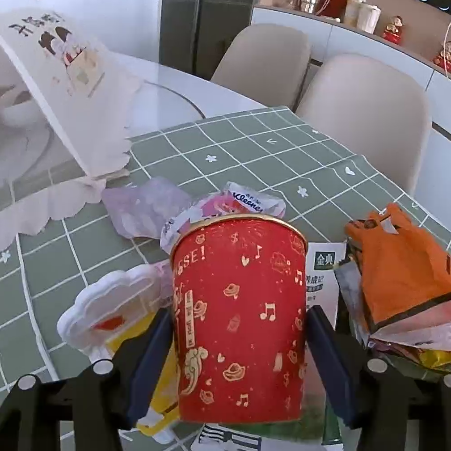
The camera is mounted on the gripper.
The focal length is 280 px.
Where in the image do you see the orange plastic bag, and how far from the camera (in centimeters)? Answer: (405, 271), 13cm
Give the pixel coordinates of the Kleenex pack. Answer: (249, 199)
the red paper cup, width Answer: 5cm
